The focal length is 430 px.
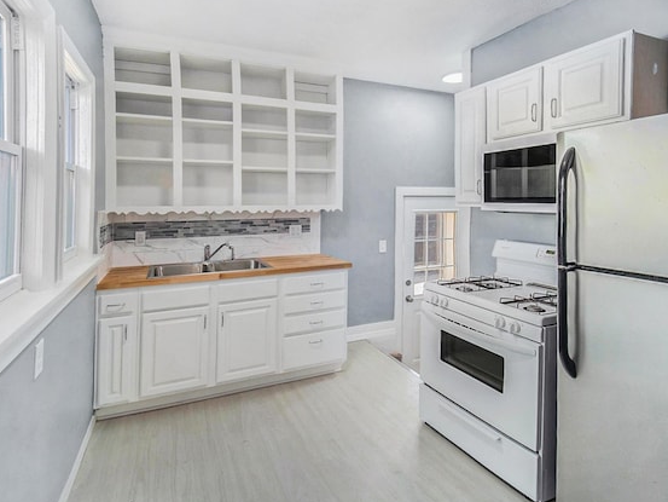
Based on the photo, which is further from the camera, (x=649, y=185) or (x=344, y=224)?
(x=344, y=224)

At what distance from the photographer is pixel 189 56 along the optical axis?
10.2 ft

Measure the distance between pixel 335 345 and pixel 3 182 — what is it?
8.22 ft

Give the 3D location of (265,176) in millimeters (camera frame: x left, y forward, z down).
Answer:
(606, 3698, -657)

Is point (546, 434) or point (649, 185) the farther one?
point (546, 434)

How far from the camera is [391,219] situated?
14.1ft

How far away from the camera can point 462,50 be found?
3314 millimetres

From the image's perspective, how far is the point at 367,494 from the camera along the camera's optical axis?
209 cm

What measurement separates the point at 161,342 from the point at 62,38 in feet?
5.92

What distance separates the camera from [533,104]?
8.24 feet

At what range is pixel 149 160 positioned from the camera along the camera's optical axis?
2.96 metres

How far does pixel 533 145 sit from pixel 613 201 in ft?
2.81

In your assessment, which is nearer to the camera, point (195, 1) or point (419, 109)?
point (195, 1)

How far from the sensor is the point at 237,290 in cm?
300

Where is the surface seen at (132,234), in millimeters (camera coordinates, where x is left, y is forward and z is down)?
(1555, 3220, -131)

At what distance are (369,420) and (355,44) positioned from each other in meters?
2.69

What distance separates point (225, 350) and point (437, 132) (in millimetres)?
3084

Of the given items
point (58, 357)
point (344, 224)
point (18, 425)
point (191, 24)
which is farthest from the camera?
point (344, 224)

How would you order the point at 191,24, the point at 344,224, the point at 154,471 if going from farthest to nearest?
the point at 344,224
the point at 191,24
the point at 154,471

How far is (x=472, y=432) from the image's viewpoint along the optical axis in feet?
7.71

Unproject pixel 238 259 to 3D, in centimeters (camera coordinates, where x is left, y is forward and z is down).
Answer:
(81, 358, 7)

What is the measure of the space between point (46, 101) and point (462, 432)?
2574 mm

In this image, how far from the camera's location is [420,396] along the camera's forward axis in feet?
8.97
